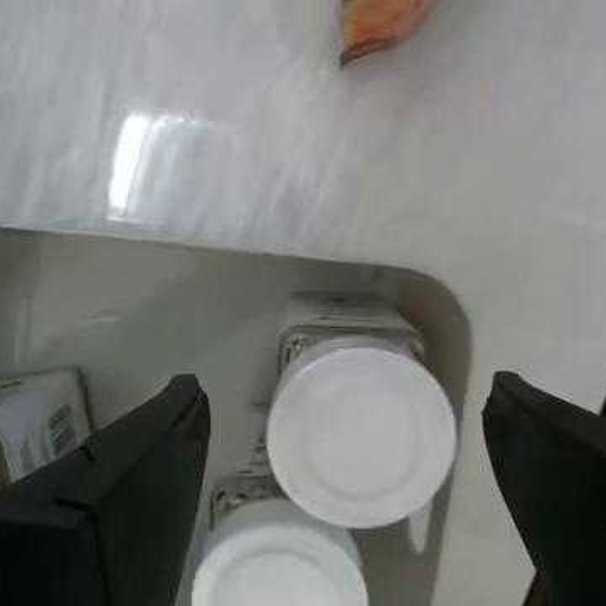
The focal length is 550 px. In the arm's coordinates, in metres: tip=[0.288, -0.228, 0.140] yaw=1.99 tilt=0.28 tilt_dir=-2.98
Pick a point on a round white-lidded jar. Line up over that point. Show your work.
Round white-lidded jar: at (362, 435)
Where the gripper would land: (331, 382)
Offset right in the picture ~ 0.007 m
Offset up in the picture ~ -0.013 m
Picture right, in the arm's axes = (cos(yaw), sin(yaw)) = (cos(1.99), sin(1.99)) = (-0.407, 0.913)
Picture up, in the arm's axes = (-sin(yaw), cos(yaw)) = (-0.913, -0.407)
Move = offset right * picture right + offset up * picture up = 0.007 * (-0.407, 0.913) + (-0.013) * (-0.913, -0.407) = (0.009, 0.012) m
New position = tip + move = (0.288, -0.228) + (0.009, 0.012) = (0.297, -0.216) m
Length of the move = sqrt(0.009**2 + 0.012**2) = 0.015 m
Already lined up (within 0.02 m)? 0.015 < 0.02, so yes
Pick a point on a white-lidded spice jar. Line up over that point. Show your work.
White-lidded spice jar: at (14, 423)
Where the gripper would land: (331, 382)
Offset right in the picture ~ -0.100 m
Offset up in the picture ~ -0.025 m
Picture right, in the arm's axes = (cos(yaw), sin(yaw)) = (cos(1.99), sin(1.99)) = (-0.407, 0.913)
Picture up, in the arm's axes = (-sin(yaw), cos(yaw)) = (-0.913, -0.407)
Move = offset right * picture right + offset up * picture up = -0.100 * (-0.407, 0.913) + (-0.025) * (-0.913, -0.407) = (0.064, -0.081) m
New position = tip + move = (0.288, -0.228) + (0.064, -0.081) = (0.352, -0.309) m
Length of the move = sqrt(0.064**2 + (-0.081)**2) = 0.103 m
Already lined up (within 0.02 m)? 0.103 >= 0.02, so no
